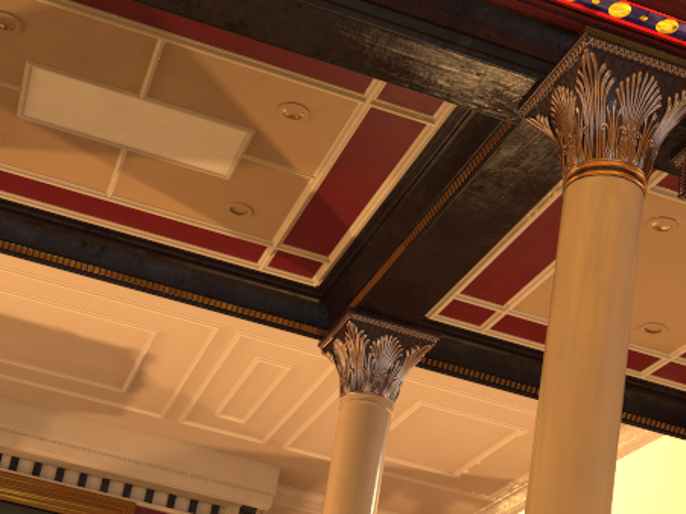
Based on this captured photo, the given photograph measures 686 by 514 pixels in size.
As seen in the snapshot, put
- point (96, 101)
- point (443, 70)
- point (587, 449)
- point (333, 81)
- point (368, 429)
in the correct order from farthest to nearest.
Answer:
point (368, 429)
point (96, 101)
point (333, 81)
point (443, 70)
point (587, 449)

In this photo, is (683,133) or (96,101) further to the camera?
(96,101)

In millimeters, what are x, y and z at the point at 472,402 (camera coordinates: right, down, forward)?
(1091, 1204, 10950)

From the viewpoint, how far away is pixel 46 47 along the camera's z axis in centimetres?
726

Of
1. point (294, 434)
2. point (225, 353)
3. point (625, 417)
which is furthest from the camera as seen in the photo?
point (294, 434)

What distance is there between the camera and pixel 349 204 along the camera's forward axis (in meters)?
8.23

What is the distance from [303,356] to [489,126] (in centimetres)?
404

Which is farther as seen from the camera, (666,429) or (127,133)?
(666,429)

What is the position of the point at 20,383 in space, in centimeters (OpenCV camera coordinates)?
(-297, 117, 1214)

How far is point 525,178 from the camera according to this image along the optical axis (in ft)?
23.4

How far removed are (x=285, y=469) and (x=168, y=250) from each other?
4.73 m

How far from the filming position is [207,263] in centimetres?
908

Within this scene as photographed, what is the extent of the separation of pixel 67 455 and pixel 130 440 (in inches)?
24.7

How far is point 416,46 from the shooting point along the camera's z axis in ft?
20.7

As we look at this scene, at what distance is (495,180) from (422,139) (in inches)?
20.8

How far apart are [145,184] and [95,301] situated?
2184 mm

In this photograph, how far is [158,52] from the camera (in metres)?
7.13

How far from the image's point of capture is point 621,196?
19.4ft

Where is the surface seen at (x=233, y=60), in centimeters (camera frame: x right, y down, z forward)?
(-58, -100, 707)

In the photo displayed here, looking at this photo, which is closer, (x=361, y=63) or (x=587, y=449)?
(x=587, y=449)

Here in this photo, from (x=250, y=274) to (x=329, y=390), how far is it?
2324 millimetres

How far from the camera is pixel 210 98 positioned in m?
7.45

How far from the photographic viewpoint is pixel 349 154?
7.74m
